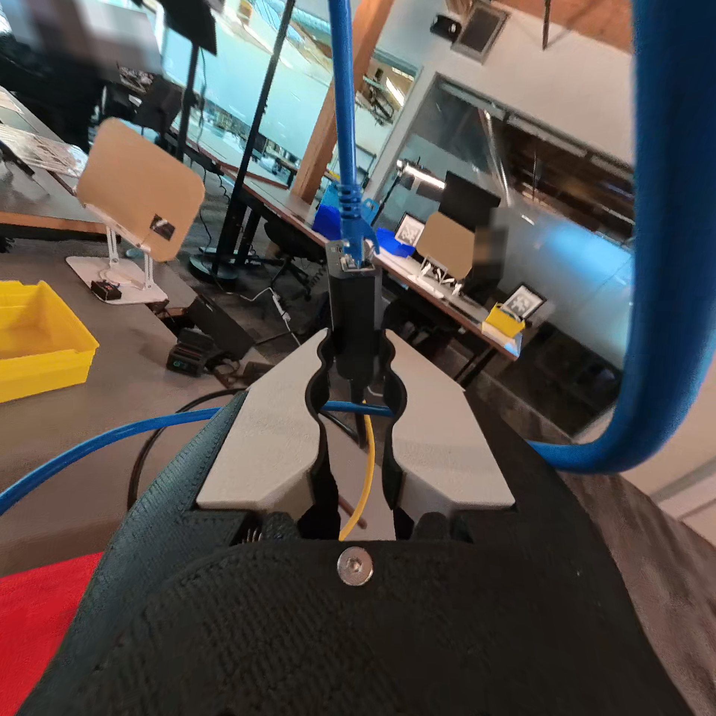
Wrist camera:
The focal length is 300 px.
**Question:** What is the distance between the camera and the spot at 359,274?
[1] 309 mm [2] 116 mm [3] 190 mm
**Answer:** 2

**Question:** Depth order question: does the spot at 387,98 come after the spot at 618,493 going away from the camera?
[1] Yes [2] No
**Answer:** 1

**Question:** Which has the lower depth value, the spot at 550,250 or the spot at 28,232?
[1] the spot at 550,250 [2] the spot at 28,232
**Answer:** 2

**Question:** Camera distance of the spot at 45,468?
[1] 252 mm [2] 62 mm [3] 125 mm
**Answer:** 3

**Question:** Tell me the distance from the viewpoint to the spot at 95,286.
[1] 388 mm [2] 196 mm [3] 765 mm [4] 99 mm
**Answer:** 3

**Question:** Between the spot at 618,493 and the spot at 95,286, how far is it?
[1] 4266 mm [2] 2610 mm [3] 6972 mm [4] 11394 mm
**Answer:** 1

